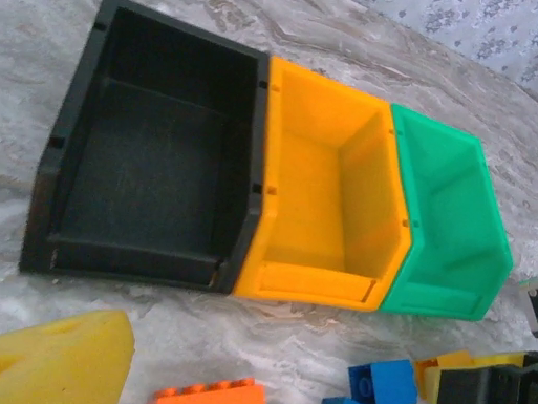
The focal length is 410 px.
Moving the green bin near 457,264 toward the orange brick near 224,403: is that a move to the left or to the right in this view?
left
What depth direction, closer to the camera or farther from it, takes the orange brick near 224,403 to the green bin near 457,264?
farther
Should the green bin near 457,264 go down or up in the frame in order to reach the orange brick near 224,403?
down
